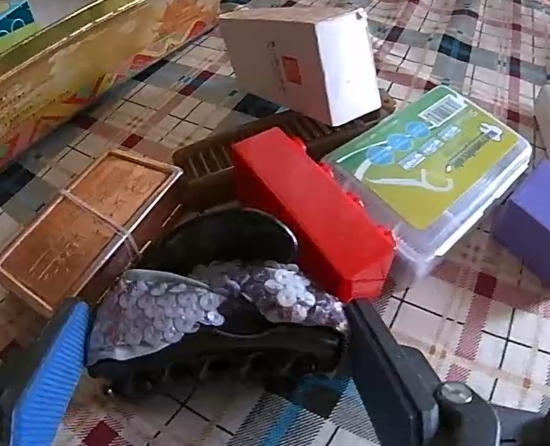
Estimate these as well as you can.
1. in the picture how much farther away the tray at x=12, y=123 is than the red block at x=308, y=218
My estimate is 5.1 cm.
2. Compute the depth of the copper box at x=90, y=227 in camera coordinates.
Close to 14.1 cm.
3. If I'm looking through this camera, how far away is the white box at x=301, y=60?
It's about 15.0 cm away.
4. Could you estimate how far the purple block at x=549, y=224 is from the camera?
13.1 cm or so.
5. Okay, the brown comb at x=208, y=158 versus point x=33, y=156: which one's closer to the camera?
The brown comb at x=208, y=158, by the look of it.
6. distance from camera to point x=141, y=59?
About 22.4 cm from the camera.
